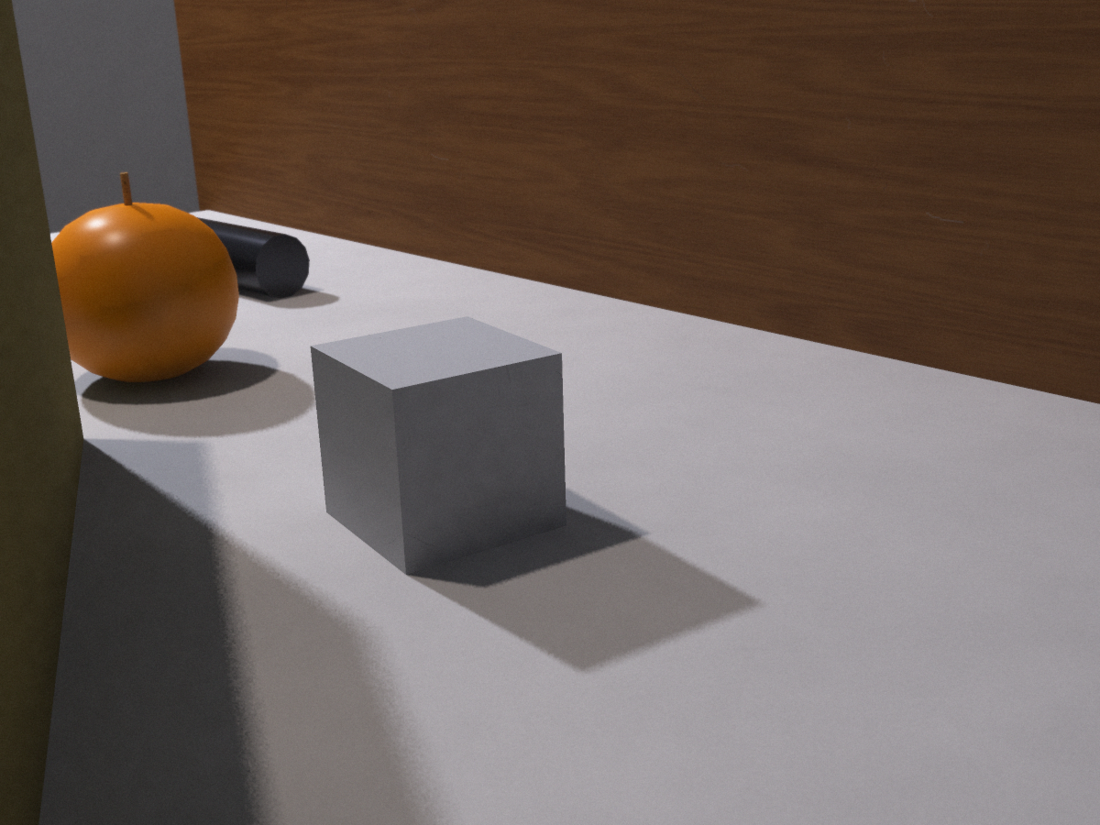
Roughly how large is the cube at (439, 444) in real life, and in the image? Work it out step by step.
True size ≈ 5.9 cm
Opposite edges: (321, 456), (563, 433)
Size in pixels = √((563 - 321)² + (456 - 433)²) = 243 px
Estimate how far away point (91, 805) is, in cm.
18.9
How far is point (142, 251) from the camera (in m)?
0.370
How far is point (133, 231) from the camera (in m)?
0.373
